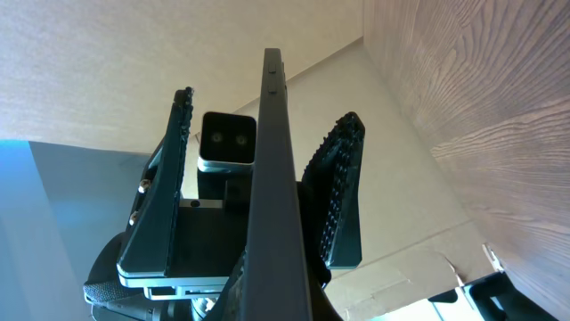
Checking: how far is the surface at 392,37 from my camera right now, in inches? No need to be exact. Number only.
24

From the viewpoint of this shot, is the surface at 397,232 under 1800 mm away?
yes

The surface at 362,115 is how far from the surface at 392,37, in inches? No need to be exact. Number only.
13

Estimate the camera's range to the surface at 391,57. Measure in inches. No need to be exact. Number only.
27

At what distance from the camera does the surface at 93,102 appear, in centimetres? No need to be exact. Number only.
60

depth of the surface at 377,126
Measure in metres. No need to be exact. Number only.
0.90

